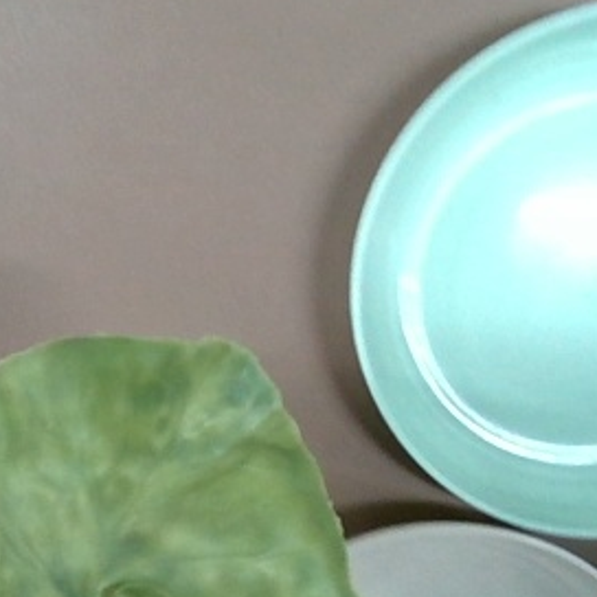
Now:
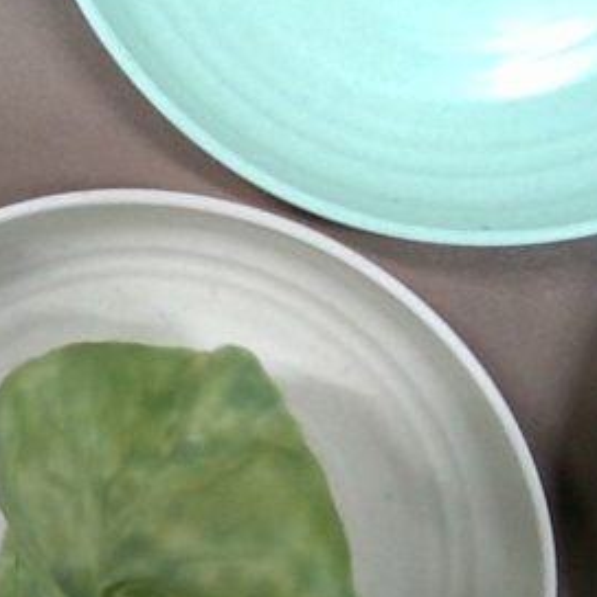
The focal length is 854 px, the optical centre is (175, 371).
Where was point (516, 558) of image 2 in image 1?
out of view
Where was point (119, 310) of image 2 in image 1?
[412, 577]
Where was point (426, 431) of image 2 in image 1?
out of view
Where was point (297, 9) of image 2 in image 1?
[506, 412]
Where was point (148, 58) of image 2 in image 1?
[436, 458]
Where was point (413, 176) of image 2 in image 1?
[582, 500]
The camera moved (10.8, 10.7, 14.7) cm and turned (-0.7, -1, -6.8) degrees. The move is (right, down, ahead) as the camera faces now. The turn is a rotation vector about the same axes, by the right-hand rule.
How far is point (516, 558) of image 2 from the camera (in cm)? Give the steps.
In image 1: out of view, so can't triangulate
Estimated depth ≈ 19.6 cm
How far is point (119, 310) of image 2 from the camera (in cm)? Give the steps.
In image 1: (412, 577)
Lens distortion: small
Corrected for the turn = (412, 577) rotated by (0.7, 1, 6.8) degrees = (402, 594)
Disparity in y = 594 − 310 = 284 px
Pixels from centre = 594 − 371 = 223 px
Depth = (focal length × move down − pixels from centre × move ahead) / disparity = (854 × 10.7 − 223 × 14.7) / 284 = (9137.8 − 3278.1) / 284 = 5859.7 / 284 = 20.6 cm
